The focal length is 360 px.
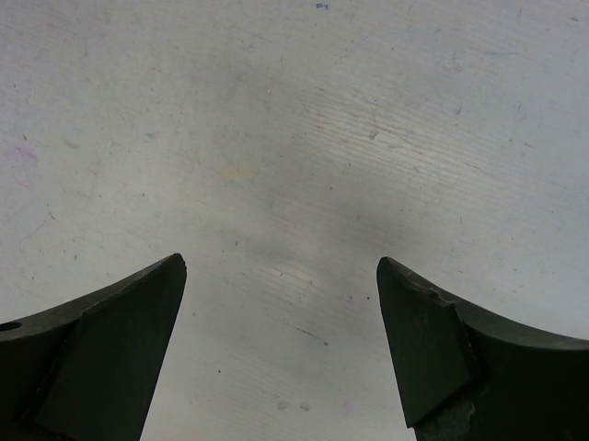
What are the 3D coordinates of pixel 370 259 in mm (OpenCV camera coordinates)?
(45, 20, 217)

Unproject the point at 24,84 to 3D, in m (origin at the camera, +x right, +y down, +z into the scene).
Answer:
(-0.184, -0.097, 0.242)

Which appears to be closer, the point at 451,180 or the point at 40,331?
the point at 40,331

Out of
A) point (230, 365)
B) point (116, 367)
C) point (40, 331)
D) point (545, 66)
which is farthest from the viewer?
point (230, 365)

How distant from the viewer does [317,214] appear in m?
0.219

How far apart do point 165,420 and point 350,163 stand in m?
0.224

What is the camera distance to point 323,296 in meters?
0.225

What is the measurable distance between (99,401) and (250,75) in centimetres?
18.5

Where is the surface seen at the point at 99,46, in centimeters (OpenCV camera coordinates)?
(-12.5, -11.6, 22.9)

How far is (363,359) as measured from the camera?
0.742 feet

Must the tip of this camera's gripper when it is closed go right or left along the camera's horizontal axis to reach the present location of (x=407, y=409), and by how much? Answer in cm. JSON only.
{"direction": "right", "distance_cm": 4.1}

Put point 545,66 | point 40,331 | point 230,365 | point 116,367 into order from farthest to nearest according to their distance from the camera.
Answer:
point 230,365
point 545,66
point 116,367
point 40,331

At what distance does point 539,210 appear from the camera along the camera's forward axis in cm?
19.6

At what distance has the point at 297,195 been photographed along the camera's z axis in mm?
219

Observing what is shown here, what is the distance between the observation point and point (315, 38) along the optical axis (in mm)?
205

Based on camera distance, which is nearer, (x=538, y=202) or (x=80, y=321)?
(x=80, y=321)

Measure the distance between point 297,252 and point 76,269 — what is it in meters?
0.161

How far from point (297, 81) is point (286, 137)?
0.107 feet

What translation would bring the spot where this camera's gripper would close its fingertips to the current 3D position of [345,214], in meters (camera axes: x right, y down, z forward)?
(0.037, -0.023, 0.066)

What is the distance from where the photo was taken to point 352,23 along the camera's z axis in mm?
200

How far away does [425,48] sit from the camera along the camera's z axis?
0.195 meters

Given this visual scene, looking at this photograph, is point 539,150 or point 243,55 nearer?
point 539,150

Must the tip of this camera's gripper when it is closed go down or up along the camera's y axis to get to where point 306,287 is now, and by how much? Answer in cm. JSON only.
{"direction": "down", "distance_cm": 2.2}

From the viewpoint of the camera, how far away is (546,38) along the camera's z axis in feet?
0.604

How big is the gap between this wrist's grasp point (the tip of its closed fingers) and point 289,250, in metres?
0.076

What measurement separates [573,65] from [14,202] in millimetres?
360

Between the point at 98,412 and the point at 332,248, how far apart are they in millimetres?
155
